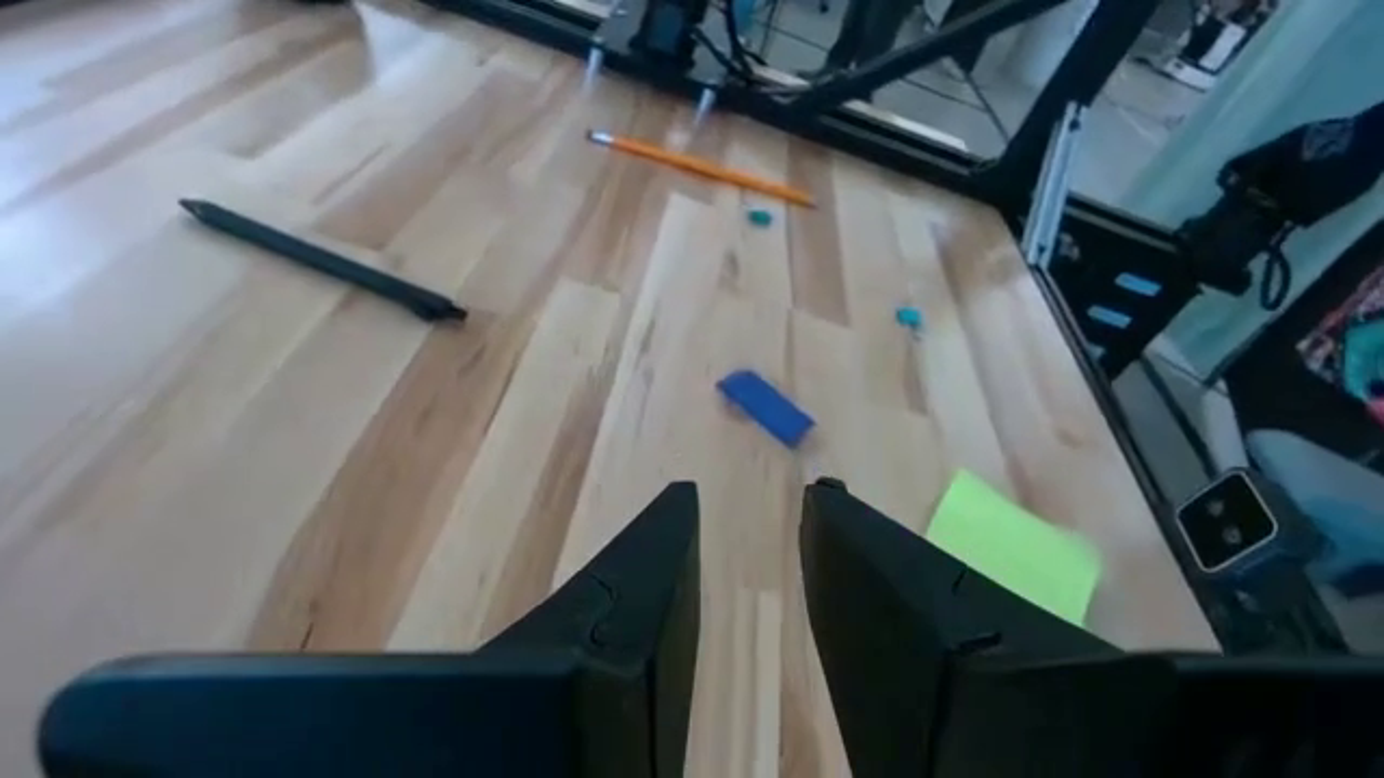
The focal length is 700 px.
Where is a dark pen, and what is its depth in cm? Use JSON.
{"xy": [429, 305], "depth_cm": 33.3}
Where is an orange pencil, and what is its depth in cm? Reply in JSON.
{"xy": [688, 163], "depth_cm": 54.4}
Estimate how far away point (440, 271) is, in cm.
36.1
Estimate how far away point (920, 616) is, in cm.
6.5
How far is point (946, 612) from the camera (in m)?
0.065
